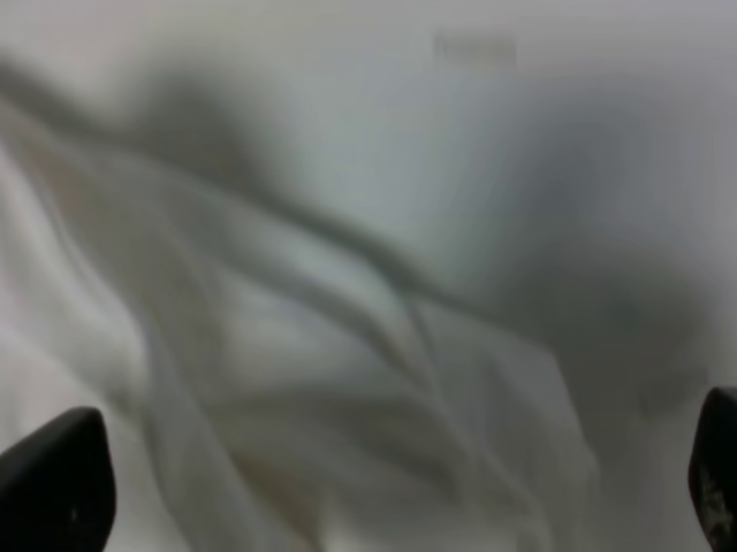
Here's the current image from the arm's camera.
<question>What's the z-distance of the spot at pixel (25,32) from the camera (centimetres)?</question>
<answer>~20.8 cm</answer>
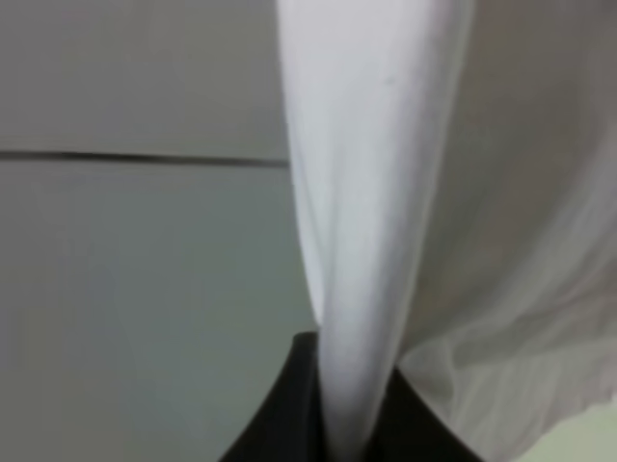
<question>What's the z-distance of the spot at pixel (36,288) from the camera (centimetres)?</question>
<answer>~31.1 cm</answer>
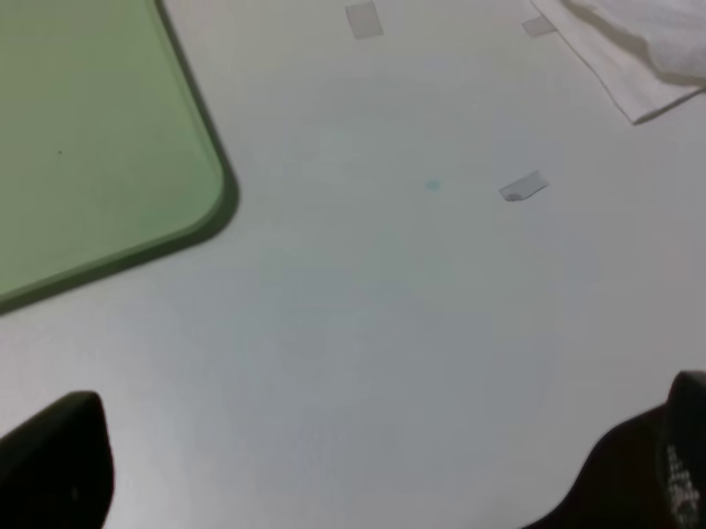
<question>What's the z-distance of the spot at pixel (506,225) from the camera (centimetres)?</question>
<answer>~39.1 cm</answer>
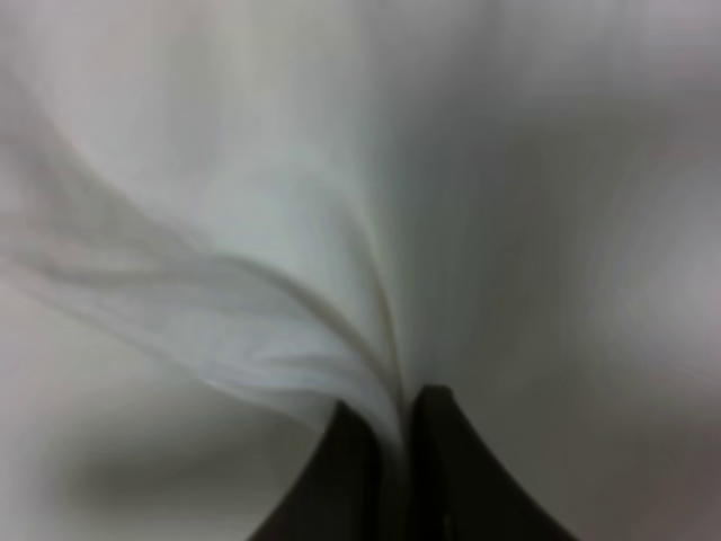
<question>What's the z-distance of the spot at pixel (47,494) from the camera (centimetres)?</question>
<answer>~14.4 cm</answer>
